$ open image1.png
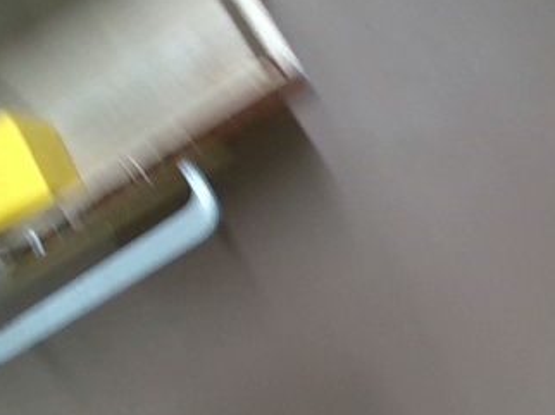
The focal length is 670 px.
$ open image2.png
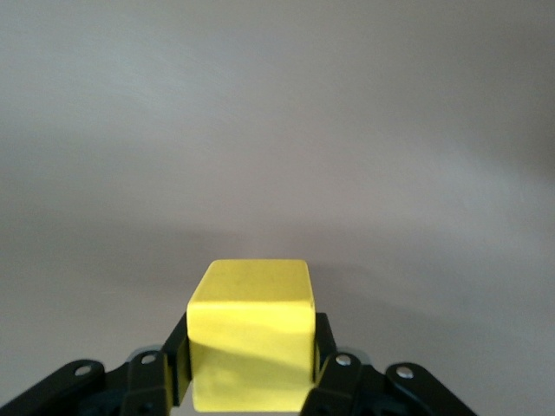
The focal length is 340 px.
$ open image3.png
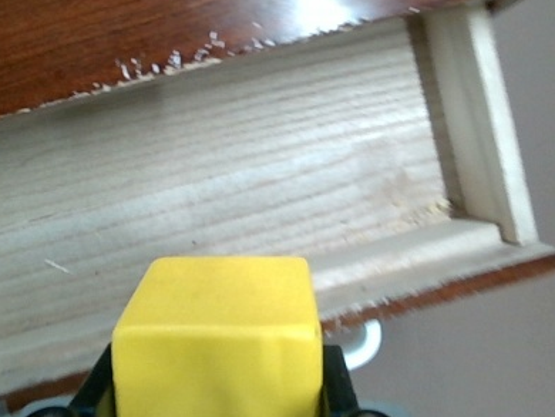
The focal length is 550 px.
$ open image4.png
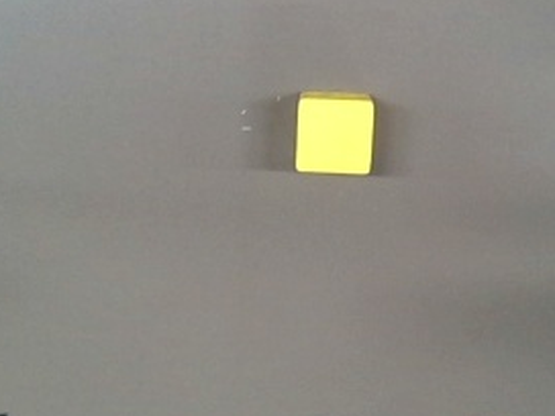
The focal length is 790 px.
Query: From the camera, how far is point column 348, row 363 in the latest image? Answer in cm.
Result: 61.2
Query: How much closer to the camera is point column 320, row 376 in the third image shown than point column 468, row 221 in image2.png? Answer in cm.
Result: 11.3
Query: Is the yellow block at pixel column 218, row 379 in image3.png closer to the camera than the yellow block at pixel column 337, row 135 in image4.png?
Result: Yep
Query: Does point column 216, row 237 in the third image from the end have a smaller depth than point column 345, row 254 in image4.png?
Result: Yep
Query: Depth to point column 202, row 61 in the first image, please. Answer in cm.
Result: 42.1
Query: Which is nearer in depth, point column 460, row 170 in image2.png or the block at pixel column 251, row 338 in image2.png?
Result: block at pixel column 251, row 338 in image2.png
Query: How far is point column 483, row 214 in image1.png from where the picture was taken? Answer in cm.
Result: 50.9
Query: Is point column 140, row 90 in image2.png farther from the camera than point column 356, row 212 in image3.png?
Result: Nope
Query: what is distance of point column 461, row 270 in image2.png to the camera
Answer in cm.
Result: 25.2
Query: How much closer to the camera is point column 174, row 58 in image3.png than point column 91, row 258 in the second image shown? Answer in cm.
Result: 5.0
